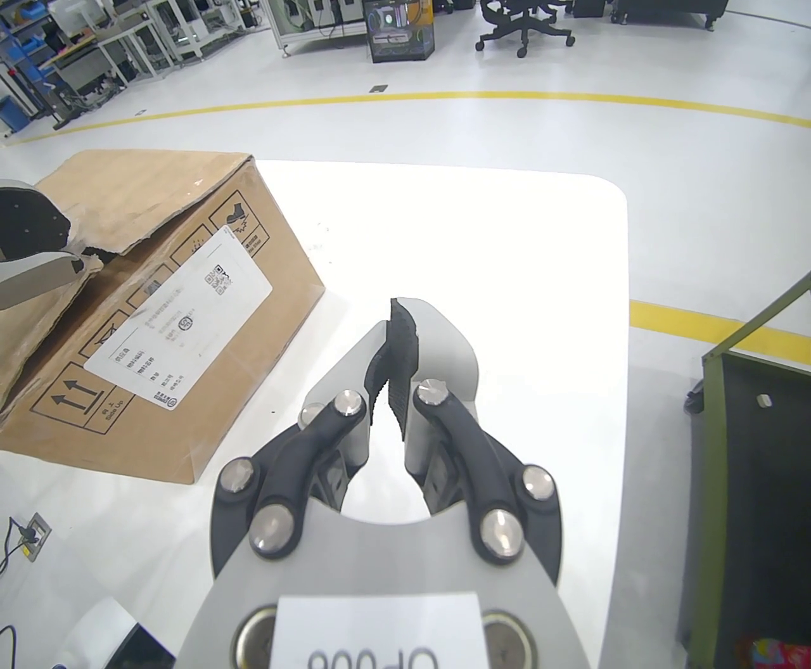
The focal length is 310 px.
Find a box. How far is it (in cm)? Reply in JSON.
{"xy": [158, 305], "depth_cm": 20.2}
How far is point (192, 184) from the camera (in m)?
0.219
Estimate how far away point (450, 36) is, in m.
2.554
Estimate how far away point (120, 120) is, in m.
2.918
